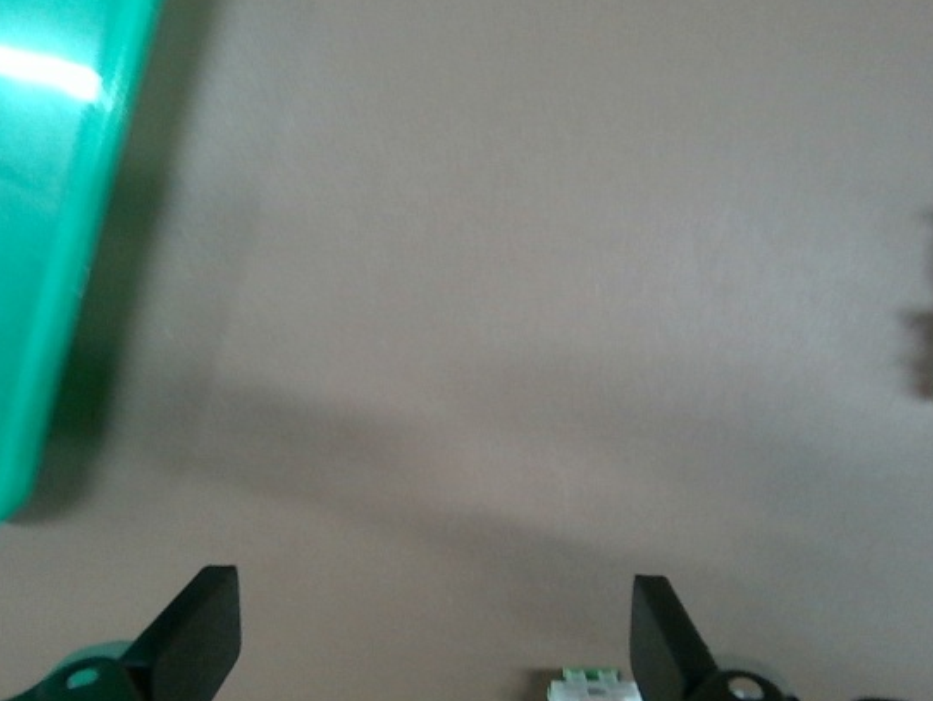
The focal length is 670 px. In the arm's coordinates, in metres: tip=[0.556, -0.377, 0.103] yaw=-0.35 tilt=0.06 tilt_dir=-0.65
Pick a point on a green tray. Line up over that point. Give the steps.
Green tray: at (35, 24)
Going straight down, the gripper lands at: (437, 489)
Offset right in the image: about -0.135 m
Offset up in the image: about 0.174 m
Image right, in the arm's axes = (cos(yaw), sin(yaw)) = (cos(-0.35), sin(-0.35)) = (0.939, -0.343)
Image up, in the arm's axes = (-sin(yaw), cos(yaw)) = (0.343, 0.939)
Move = offset right * image right + offset up * image up = -0.135 * (0.939, -0.343) + 0.174 * (0.343, 0.939) = (-0.067, 0.210) m
New position = tip + move = (0.556, -0.377) + (-0.067, 0.210) = (0.489, -0.167) m
Length of the move = sqrt((-0.067)^2 + 0.210^2) = 0.220 m
Lined up before moving (within 0.02 m)? 0.220 >= 0.02, so no
